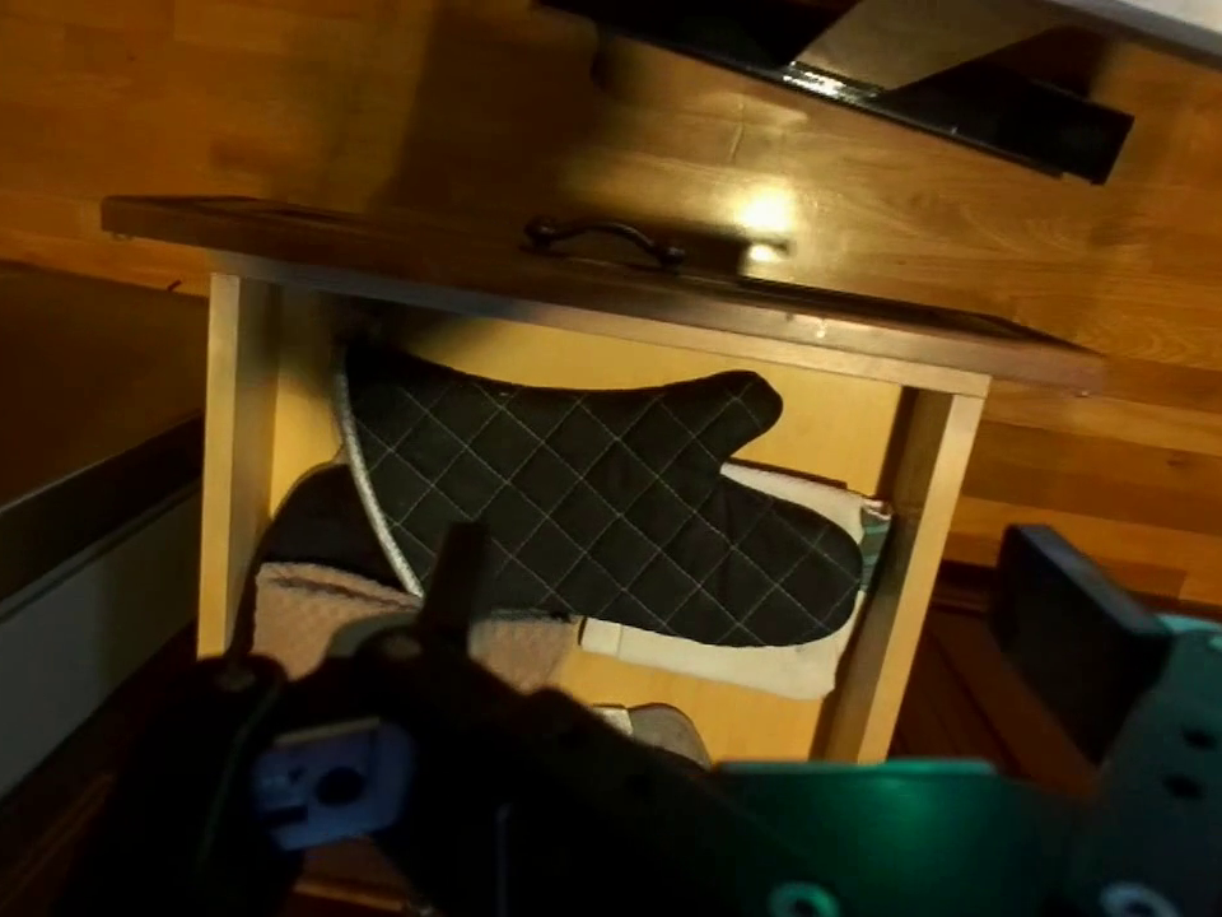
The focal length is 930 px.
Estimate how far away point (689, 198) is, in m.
1.10
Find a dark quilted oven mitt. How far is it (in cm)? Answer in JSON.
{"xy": [639, 543], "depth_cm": 58.1}
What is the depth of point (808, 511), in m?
0.57
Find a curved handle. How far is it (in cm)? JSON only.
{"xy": [544, 231], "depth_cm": 54.3}
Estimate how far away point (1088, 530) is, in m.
1.17
